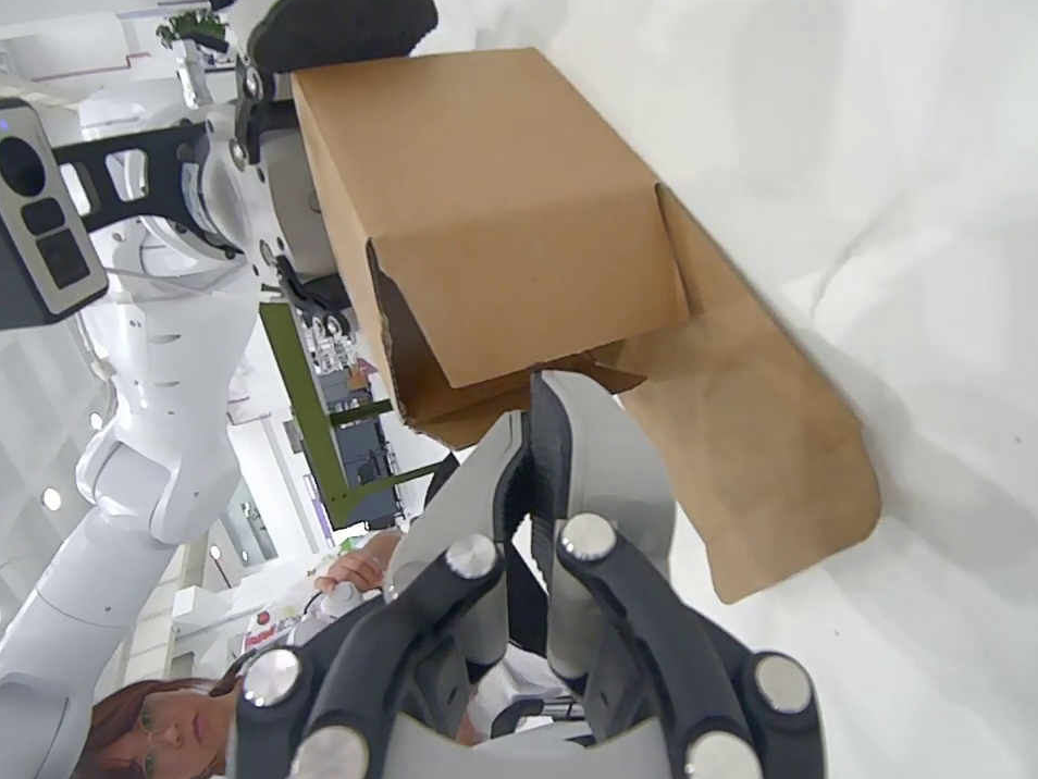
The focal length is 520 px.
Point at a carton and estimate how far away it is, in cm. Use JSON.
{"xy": [499, 234], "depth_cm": 12.3}
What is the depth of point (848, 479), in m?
0.110
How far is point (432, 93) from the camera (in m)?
0.146
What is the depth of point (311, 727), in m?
0.060
